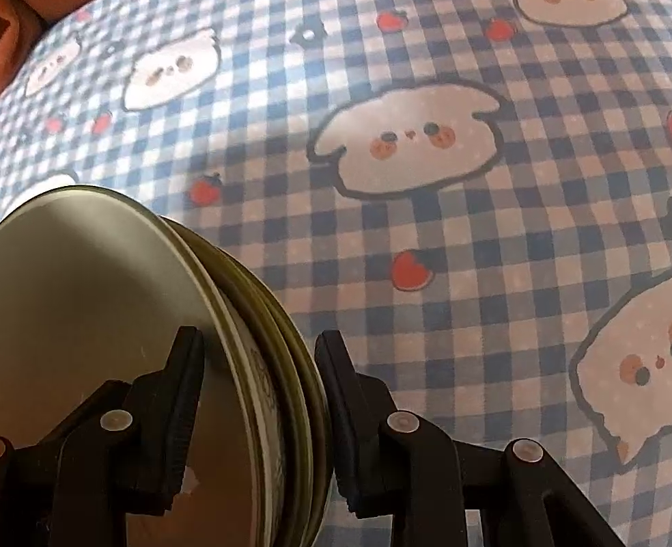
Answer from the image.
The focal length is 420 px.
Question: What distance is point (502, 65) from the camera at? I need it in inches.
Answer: approx. 9.1 in

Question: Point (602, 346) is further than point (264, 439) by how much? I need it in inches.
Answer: approx. 4.0 in

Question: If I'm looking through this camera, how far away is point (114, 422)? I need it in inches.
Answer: approx. 2.9 in

